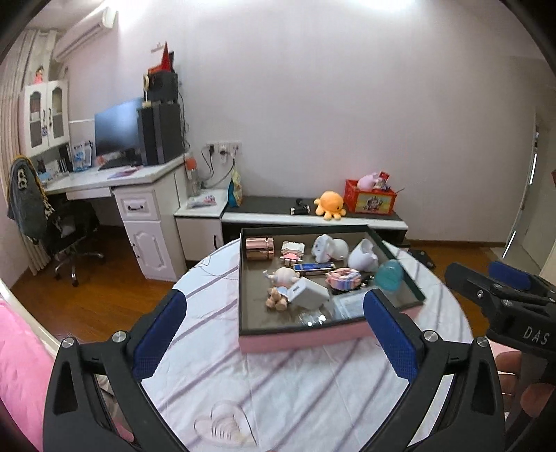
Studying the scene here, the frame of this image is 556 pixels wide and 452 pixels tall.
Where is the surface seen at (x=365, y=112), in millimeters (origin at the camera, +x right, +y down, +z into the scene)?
(627, -786, 1197)

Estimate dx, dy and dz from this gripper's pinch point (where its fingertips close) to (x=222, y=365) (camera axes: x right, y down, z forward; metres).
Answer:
(-0.065, 0.142, 0.101)

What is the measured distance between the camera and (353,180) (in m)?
1.432

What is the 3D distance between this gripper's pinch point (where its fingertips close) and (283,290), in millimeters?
198

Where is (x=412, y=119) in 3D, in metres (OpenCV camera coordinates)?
(1.021, -0.798, 1.173)

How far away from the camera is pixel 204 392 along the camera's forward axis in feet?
0.638

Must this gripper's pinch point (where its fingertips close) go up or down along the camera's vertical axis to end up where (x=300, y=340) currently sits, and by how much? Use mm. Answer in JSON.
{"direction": "down", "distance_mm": 109}

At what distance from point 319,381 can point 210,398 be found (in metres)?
0.136

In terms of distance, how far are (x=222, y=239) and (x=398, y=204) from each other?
1364 millimetres

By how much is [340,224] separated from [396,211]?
72.9cm

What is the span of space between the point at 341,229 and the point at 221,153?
3.839 ft

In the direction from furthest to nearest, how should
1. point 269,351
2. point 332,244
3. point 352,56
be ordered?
point 352,56
point 332,244
point 269,351

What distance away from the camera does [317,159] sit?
1386mm

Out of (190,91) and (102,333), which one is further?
(190,91)

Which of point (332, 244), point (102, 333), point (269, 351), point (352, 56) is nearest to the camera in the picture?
point (269, 351)

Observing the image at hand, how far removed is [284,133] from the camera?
1.312 metres

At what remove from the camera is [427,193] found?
4.740 feet

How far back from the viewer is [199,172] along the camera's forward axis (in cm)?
143.6

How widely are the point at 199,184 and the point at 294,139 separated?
725 mm

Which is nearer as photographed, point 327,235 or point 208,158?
point 327,235

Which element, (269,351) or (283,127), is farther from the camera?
(283,127)

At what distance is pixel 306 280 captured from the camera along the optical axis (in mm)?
297

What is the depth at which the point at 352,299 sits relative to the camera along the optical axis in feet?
0.960

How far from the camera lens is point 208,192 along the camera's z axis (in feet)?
4.696

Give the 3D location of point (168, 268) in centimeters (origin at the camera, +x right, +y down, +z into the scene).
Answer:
(-66.4, 25.5, 123.1)

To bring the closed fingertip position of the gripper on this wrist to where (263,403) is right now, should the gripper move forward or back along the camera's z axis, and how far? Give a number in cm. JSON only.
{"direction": "forward", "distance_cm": 5.8}

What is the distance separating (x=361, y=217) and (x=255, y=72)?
45.65 inches
